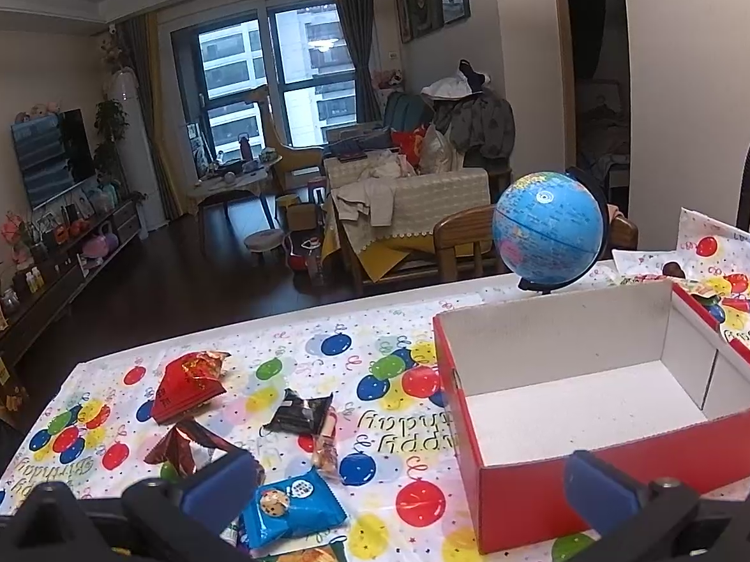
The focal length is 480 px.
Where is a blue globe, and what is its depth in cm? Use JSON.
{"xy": [549, 231], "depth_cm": 49.7}
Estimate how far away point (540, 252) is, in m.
0.512
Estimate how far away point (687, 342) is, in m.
0.459
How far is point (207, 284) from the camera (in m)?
2.802
